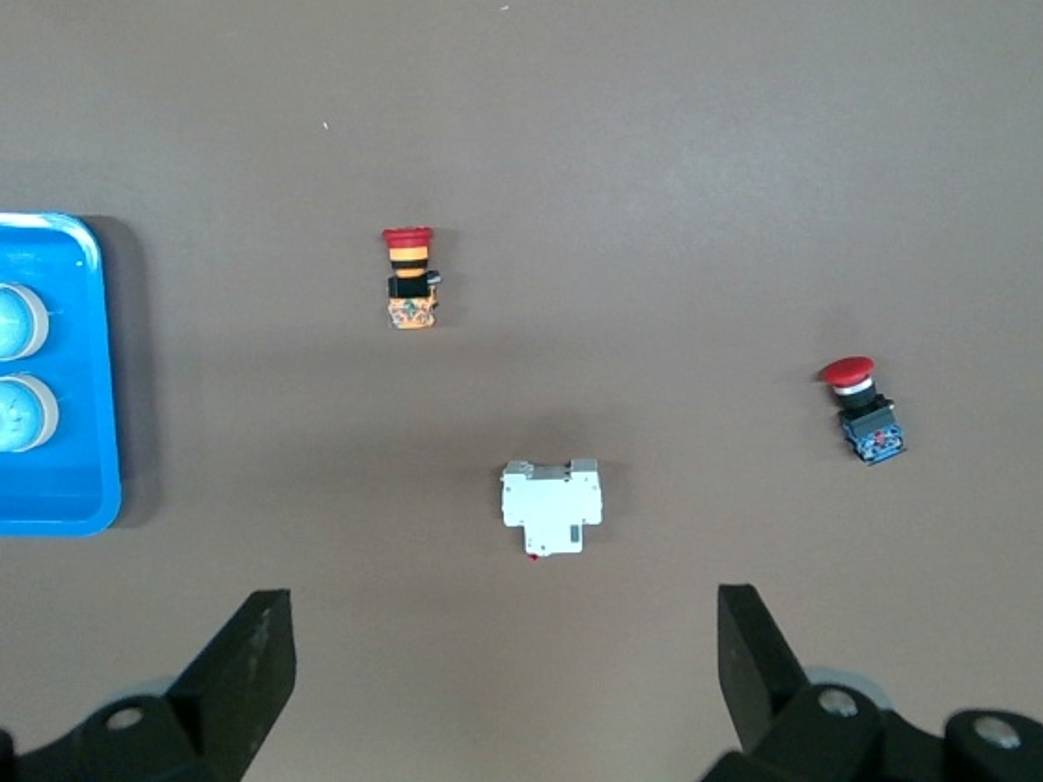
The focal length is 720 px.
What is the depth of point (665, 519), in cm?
59.6
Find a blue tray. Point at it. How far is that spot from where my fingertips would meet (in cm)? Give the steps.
Where the fingertips would meet: pixel (505, 600), depth ~ 16.4 cm
Blue tray: pixel (56, 488), depth ~ 61.4 cm
Ahead = object depth - fingertip depth = 61.4 - 16.4 = 45.0 cm
Right of the fingertips ~ -41.5 cm
Down from the fingertips ~ 7.0 cm
Straight-line distance = sqrt(ahead**2 + right**2 + down**2) = sqrt(45.0**2 + (-41.5)**2 + 7.0**2) = 61.6 cm
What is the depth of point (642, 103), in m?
0.553
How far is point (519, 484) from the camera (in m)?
0.561
